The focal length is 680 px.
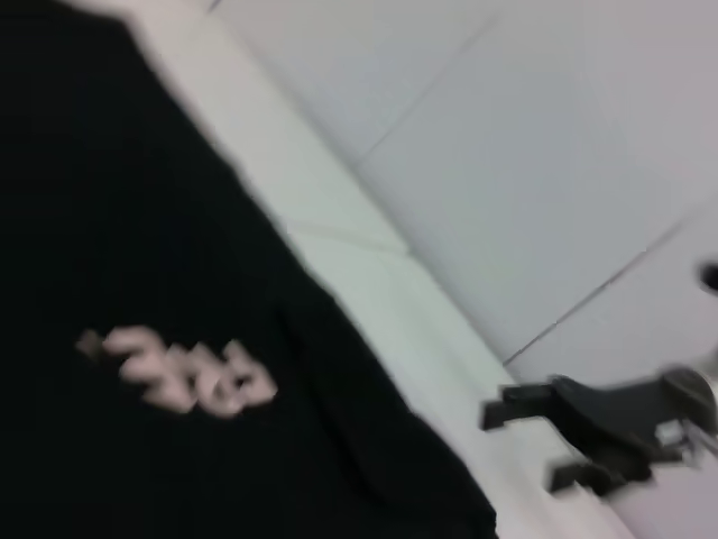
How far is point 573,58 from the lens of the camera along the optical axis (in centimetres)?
88.0

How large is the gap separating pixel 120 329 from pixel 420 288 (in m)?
0.55

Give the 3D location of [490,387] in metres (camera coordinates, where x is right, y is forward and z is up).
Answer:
(0.162, 0.792, -0.133)

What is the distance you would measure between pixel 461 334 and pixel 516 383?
0.11m

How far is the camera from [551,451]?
2.609ft

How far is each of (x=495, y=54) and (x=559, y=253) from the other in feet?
0.93

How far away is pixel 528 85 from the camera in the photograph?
90.7 cm

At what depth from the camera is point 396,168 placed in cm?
99.5

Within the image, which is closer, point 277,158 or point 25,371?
point 25,371

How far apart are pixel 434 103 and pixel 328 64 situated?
18.9 centimetres

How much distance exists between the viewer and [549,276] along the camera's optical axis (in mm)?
893

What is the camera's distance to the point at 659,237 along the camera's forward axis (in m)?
0.83

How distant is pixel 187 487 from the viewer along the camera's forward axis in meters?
0.31

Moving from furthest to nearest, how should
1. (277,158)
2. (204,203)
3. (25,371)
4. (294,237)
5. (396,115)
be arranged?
(396,115) > (277,158) > (294,237) > (204,203) > (25,371)

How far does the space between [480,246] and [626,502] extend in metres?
0.37

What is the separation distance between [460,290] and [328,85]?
37.5 cm

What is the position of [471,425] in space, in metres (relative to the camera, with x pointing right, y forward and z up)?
(0.117, 0.662, -0.146)

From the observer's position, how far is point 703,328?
81.1 cm

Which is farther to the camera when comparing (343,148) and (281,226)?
(343,148)

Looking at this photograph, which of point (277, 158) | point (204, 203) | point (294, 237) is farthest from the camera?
point (277, 158)

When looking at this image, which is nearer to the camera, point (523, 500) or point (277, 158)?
point (523, 500)

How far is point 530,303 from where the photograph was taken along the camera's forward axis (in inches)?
35.56

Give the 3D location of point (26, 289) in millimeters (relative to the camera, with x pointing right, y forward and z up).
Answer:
(-154, 329, -7)
